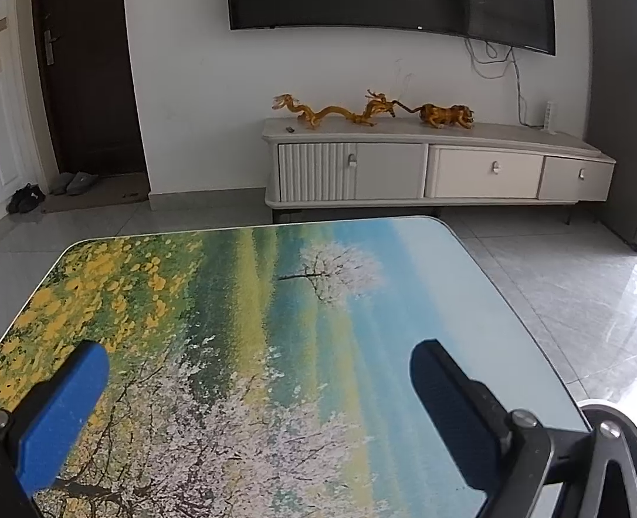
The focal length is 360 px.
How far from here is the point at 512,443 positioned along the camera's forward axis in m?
0.06

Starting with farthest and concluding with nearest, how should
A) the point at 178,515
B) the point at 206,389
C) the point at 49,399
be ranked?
1. the point at 206,389
2. the point at 178,515
3. the point at 49,399

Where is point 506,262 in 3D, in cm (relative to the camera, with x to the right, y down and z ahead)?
(75.3, 2.5, 129.7)

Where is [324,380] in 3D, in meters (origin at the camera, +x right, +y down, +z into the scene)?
(0.007, 0.103, 0.295)

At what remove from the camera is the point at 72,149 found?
78.67 inches

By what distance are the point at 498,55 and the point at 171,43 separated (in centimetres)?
152.9

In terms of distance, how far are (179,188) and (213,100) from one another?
46.9cm

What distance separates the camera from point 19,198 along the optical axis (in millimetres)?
1700

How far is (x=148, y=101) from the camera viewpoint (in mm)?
1385

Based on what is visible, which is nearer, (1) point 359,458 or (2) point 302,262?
(1) point 359,458

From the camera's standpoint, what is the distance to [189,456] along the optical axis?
8.86 inches

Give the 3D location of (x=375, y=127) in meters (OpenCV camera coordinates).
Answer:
(0.232, -0.503, 1.331)

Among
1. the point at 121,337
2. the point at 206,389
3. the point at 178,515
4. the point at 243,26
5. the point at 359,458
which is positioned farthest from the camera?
the point at 243,26

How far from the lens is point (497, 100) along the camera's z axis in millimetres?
1518

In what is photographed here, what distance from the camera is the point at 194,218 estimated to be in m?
1.57

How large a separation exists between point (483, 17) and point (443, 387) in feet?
5.76

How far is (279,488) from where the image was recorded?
8.28 inches

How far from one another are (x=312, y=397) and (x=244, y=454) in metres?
0.07

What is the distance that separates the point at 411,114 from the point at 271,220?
78.7 centimetres

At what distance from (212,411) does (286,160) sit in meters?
1.13

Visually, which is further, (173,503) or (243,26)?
(243,26)

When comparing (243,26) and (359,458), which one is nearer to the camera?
(359,458)

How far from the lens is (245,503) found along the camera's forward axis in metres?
0.20
